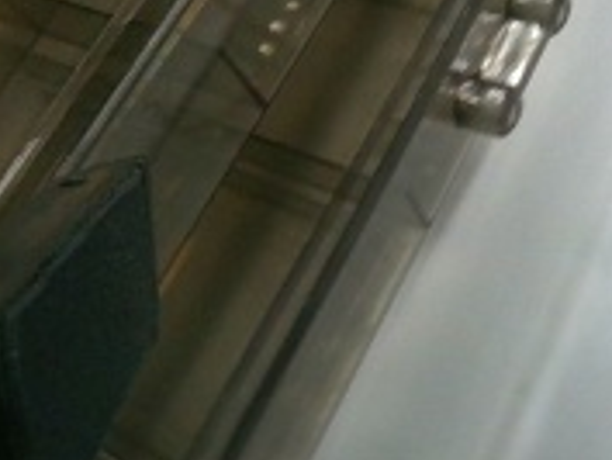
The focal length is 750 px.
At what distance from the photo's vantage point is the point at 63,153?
0.306 ft

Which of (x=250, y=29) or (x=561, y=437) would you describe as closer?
(x=250, y=29)

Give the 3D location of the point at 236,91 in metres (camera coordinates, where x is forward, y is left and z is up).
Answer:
(0.132, 0.012, 0.024)

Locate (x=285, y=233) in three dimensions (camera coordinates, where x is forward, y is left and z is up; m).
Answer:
(0.160, 0.004, 0.000)

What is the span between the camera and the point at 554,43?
0.666 feet

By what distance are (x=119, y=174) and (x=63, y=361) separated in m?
0.024

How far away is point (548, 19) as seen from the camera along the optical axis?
0.465 ft

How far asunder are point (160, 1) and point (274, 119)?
0.118ft

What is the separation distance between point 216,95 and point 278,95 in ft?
0.056

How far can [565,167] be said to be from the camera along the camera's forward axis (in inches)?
7.43

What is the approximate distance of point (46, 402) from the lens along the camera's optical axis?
0.239 feet

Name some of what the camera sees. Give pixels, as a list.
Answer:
- smoky transparent plastic box [157, 22]

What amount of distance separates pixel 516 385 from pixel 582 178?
55mm

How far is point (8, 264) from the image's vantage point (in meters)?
0.073

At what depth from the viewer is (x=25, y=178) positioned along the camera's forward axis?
0.097 m

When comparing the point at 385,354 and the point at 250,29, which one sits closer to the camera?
the point at 250,29

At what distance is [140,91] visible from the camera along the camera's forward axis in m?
0.113

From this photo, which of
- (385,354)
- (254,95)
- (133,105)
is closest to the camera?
(133,105)
